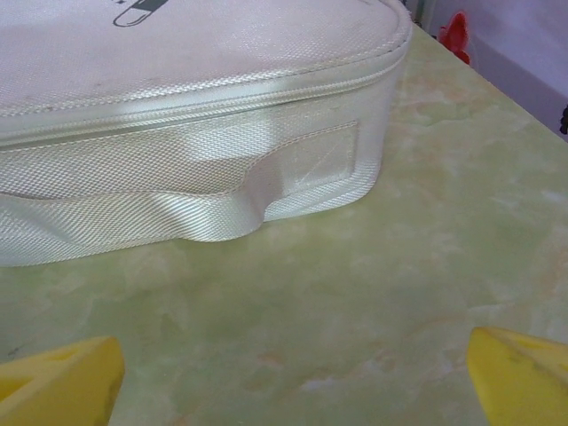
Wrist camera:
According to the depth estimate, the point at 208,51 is 0.140 metres from the camera.
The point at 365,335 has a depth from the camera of 0.157 metres.
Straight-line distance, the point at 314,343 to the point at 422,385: 0.048 metres.
